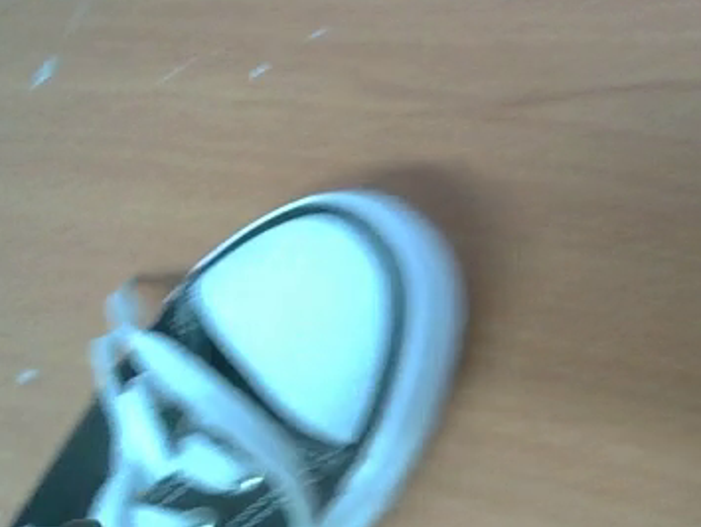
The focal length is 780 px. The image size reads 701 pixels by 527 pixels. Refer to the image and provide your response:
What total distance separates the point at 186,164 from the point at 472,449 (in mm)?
145

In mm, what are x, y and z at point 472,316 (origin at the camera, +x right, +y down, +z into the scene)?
(36, 16, 225)

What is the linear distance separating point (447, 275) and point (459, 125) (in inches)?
2.36

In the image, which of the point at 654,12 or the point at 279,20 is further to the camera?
the point at 279,20

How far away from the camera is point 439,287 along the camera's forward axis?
0.20 metres

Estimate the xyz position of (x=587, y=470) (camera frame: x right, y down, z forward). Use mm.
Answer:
(64, 56, 199)

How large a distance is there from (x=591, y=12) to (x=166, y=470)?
18.0cm

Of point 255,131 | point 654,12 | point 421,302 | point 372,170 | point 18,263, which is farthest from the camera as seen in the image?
point 18,263

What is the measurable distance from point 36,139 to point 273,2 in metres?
0.11

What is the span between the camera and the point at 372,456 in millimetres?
194

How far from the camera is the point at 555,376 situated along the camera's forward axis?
8.26 inches

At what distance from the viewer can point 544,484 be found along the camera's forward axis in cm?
20.4

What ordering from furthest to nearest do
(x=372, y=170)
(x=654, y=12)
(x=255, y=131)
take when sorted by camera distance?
(x=255, y=131) → (x=372, y=170) → (x=654, y=12)

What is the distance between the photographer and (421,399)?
0.20 metres

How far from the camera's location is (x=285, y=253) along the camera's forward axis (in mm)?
211

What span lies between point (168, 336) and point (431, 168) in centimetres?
9.3

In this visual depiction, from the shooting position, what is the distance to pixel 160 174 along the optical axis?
291 mm

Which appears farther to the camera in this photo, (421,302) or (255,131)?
(255,131)

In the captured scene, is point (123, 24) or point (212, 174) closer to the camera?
point (212, 174)

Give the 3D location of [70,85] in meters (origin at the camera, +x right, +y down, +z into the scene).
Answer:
(-0.108, -0.069, 0.322)

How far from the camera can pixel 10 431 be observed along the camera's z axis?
0.29 m

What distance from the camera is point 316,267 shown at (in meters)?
0.20

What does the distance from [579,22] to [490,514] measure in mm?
150
